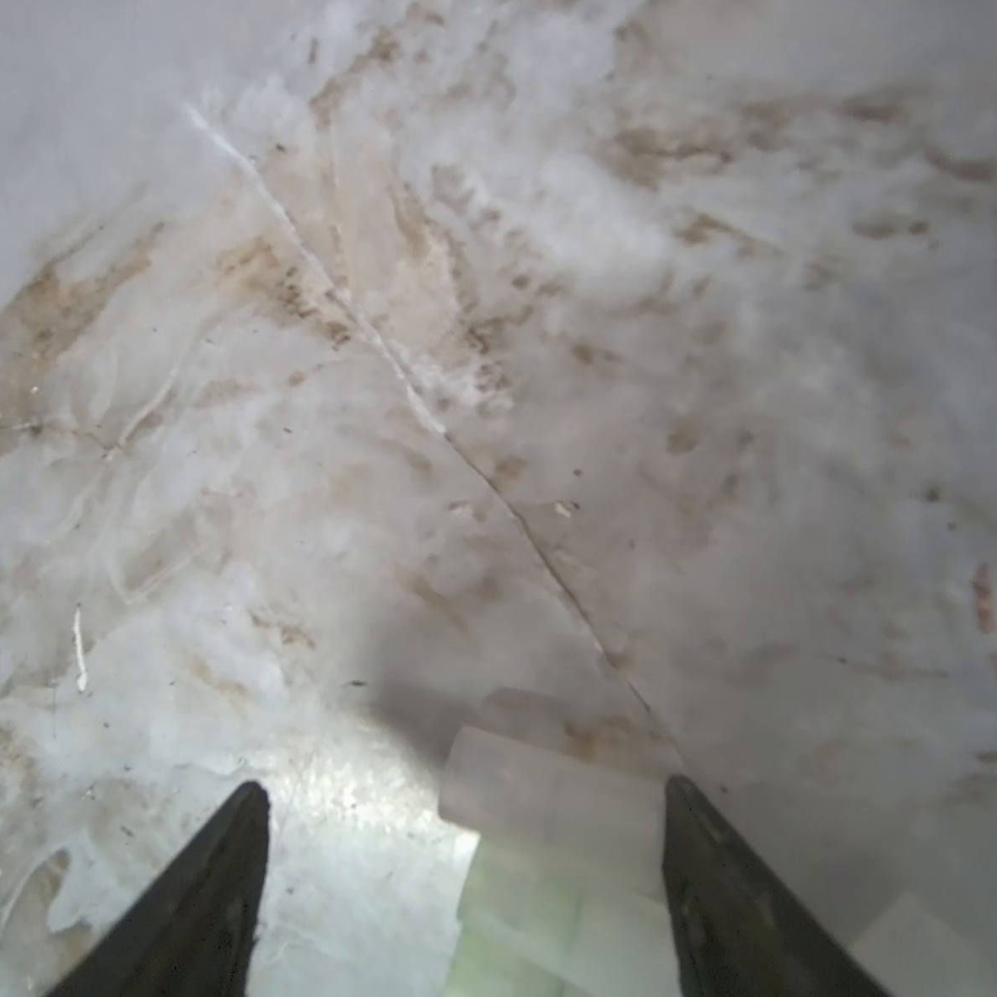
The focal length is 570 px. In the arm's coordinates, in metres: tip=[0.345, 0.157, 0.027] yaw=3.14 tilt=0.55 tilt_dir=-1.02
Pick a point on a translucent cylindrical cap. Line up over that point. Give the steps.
Translucent cylindrical cap: at (551, 801)
Spot straight below the gripper: (488, 777)
Offset right in the image ≈ 0.012 m
Offset up in the image ≈ -0.002 m
Image right, in the arm's axes = (cos(yaw), sin(yaw)) = (cos(3.14), sin(3.14)) = (-1.000, 0.002)
Image up, in the arm's axes = (-sin(yaw), cos(yaw)) = (-0.002, -1.000)
Move = offset right × image right + offset up × image up = 0.012 × (-1.000, 0.002) + (-0.002) × (-0.002, -1.000) = (-0.012, 0.002) m
Target = tip + move = (0.345, 0.157) + (-0.012, 0.002) = (0.333, 0.159) m
Distance to move = √((-0.012)² + 0.002²) = 0.012 m
Lined up before moving (within 0.02 m)? 0.012 < 0.02, so yes
